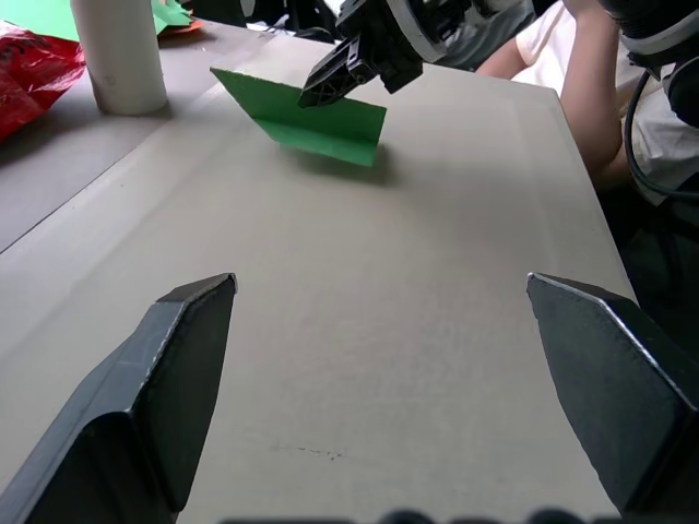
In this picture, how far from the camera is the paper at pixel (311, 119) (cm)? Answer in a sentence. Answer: Along the camera's viewing axis, the paper at pixel (311, 119) is 36.5 cm out.
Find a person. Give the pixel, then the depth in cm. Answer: (568, 76), 76.2 cm
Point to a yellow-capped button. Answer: I don't see a yellow-capped button.
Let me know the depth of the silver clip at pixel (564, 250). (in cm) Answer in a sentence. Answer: I can't find the silver clip in this picture.
